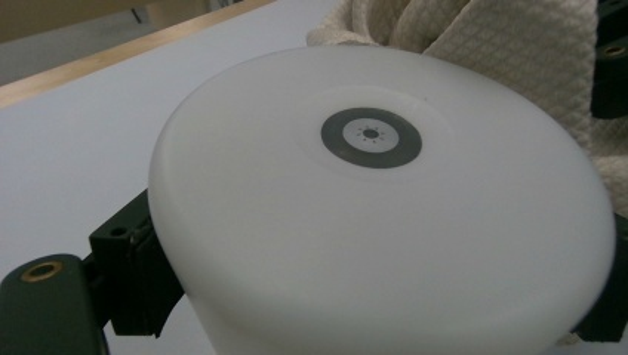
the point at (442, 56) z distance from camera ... 10.2 cm.
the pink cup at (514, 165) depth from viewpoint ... No pink cup in view.
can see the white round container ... Y.
